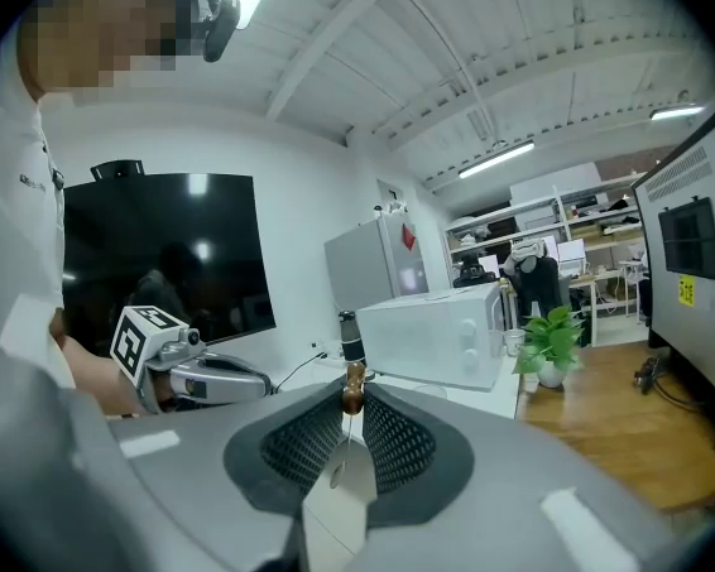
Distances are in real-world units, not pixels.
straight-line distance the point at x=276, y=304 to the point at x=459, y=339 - 1050 millimeters
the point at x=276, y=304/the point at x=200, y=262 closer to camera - the point at x=200, y=262
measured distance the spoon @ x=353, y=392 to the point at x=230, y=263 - 782 millimeters
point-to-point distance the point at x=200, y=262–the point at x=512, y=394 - 1071 millimeters
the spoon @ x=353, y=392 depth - 98 millimeters
